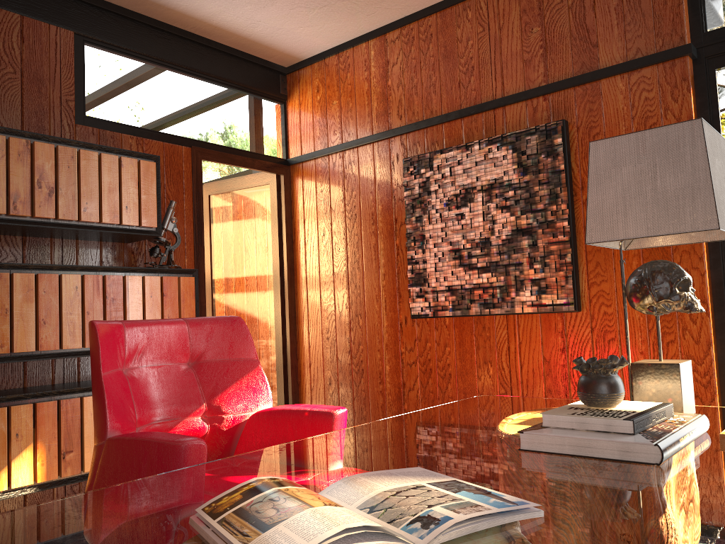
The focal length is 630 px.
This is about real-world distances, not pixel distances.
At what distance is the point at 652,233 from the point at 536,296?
136cm

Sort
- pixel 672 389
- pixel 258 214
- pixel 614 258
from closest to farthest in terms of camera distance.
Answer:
pixel 672 389
pixel 614 258
pixel 258 214

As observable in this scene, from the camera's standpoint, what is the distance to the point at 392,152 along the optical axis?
3.54m

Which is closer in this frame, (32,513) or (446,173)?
(32,513)

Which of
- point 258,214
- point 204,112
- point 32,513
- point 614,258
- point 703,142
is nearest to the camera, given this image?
point 32,513

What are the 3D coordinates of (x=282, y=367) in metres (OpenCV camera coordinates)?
(-0.51, 0.60, 3.99)

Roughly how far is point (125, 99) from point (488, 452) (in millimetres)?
2763

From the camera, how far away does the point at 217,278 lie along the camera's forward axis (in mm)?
4315

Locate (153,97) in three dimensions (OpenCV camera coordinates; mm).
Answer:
(-1128, -941, 3384)

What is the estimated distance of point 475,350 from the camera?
125 inches

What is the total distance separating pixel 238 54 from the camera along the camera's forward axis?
380cm

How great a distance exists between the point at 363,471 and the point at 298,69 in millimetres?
3338

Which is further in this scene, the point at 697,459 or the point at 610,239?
the point at 610,239

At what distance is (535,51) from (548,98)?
25cm

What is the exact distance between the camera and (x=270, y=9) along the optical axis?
131 inches

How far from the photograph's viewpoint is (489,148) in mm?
3068

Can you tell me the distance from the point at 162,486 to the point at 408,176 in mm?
2479

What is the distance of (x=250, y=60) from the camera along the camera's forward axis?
387 cm

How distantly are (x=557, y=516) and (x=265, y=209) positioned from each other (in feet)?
11.3

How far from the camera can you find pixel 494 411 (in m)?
1.85

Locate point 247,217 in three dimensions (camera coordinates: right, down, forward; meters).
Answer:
(-0.77, -0.36, 4.20)

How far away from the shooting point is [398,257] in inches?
137

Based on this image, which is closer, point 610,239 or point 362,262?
point 610,239
